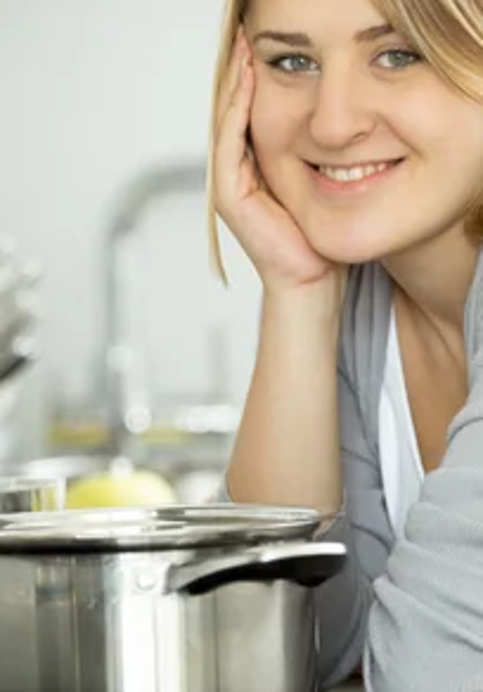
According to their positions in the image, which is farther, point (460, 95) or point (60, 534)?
point (460, 95)

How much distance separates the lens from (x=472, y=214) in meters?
1.53

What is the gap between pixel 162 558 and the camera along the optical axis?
3.54 ft

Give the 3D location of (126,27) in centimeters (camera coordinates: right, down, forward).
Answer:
(-20, -57, 377)

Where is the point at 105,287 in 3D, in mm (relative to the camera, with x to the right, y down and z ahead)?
(-235, -100, 3673)

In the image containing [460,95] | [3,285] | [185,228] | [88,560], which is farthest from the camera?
[185,228]

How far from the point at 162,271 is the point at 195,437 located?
1.22ft

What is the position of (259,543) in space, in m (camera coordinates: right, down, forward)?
(0.01, 0.10, 1.11)

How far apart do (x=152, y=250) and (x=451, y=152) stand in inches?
89.1

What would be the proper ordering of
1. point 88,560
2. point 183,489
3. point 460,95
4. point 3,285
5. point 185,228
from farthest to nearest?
1. point 185,228
2. point 183,489
3. point 3,285
4. point 460,95
5. point 88,560

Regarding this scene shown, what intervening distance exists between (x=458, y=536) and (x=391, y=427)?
424mm

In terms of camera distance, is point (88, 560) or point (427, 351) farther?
point (427, 351)

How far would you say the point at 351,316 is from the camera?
169 centimetres

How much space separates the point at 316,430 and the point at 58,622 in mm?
536

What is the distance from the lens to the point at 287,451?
5.26ft

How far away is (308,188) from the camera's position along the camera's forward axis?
1.59 metres

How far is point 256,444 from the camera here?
1613 mm

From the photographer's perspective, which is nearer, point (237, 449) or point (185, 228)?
point (237, 449)

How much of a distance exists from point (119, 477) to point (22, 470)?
0.61 m

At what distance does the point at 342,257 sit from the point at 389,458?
164 millimetres

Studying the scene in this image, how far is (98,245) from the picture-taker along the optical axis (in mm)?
3750

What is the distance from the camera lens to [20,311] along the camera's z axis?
2.55 metres

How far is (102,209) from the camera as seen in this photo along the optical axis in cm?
375
